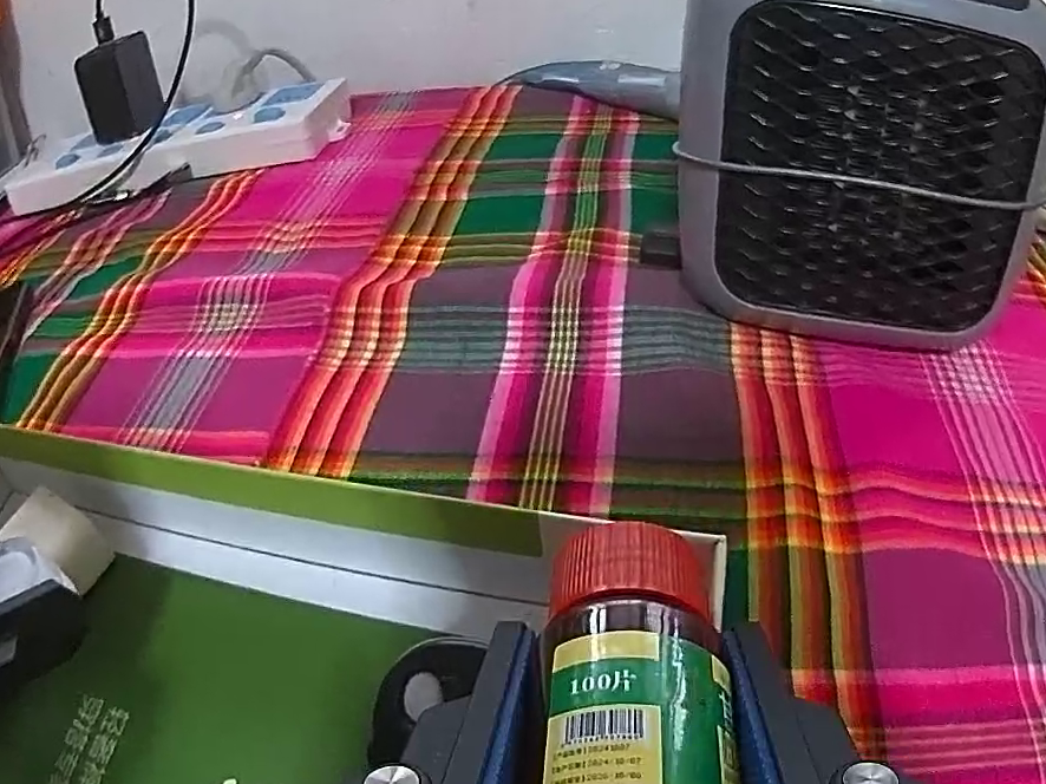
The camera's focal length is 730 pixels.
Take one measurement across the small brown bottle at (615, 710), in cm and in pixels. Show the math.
Real size ≈ 2.6 cm
Endpoints: (544, 710), (732, 710)
Apparent size = 732 − 544 = 188 px
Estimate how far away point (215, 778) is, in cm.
13.5
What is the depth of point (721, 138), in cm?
19.3
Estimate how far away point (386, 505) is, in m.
0.155
